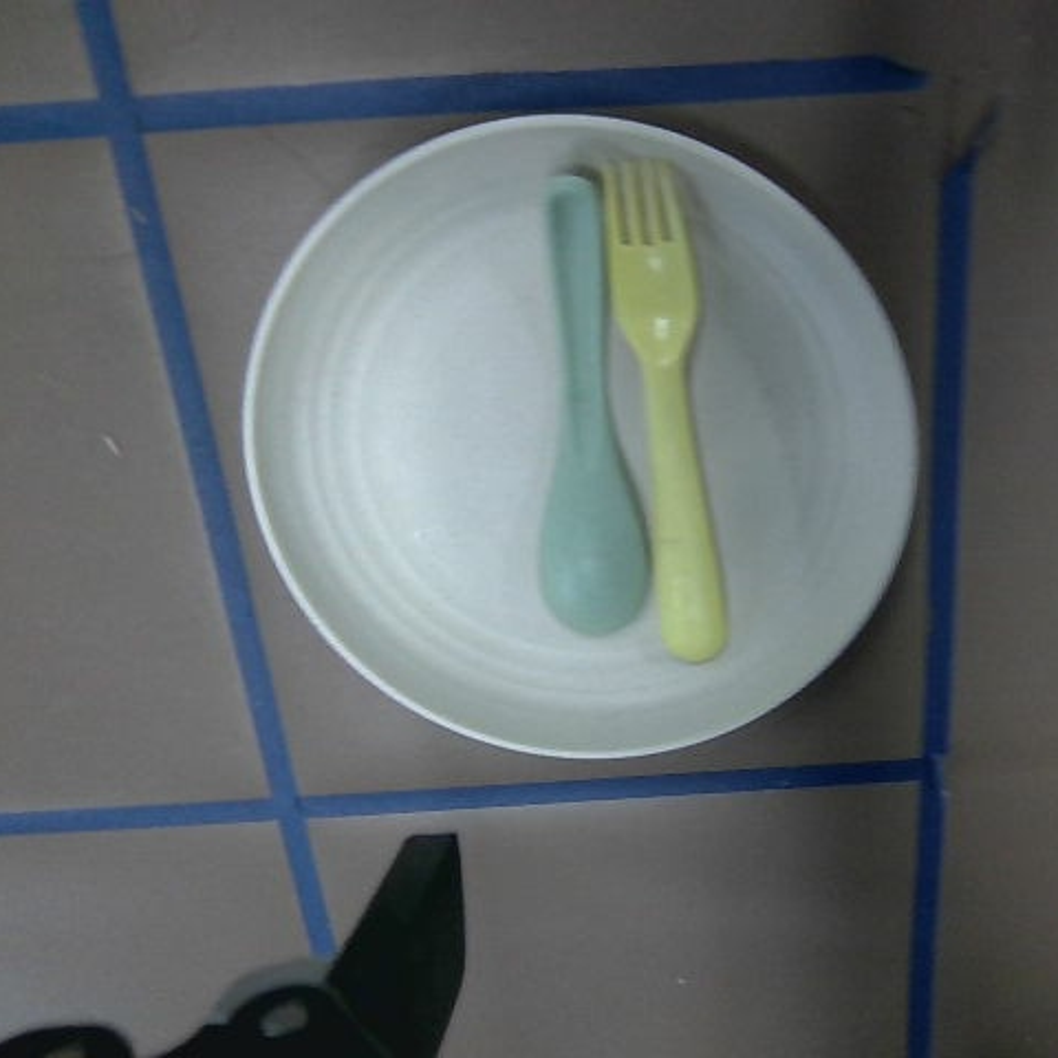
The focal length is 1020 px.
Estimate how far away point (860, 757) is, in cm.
37.4
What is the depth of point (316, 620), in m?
0.314
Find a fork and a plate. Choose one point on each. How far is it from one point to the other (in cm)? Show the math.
Fork: at (653, 285), depth ~ 29.1 cm
Plate: at (404, 384), depth ~ 31.5 cm
Gap across the image ~ 8.1 cm
Depth gap = 31.5 - 29.1 = 2.4 cm
Total distance = sqrt(gap across the image**2 + depth gap**2) = sqrt(8.1**2 + 2.4**2) = 8.4 cm
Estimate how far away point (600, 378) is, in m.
0.317
